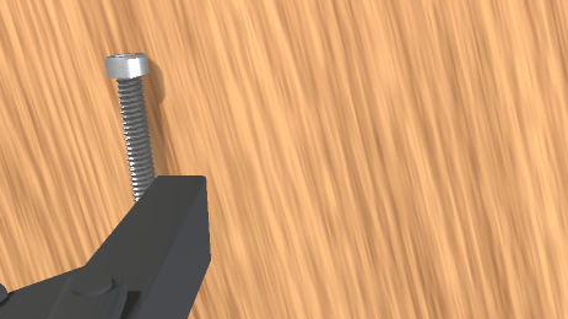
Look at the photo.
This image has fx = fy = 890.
Operator: Determine if the end effector, advanced 6 cm along its pointing direction, would still be short of the bolt at [134, 117]. Reply YES or NO.
Robot: YES
Operator: Determine how far the end effector tips are from point [98, 198].
Robot: 18 cm
Operator: What's the horizontal offset of the bolt at [134, 117] from the tool tip in this view?
Robot: 9 cm to the left
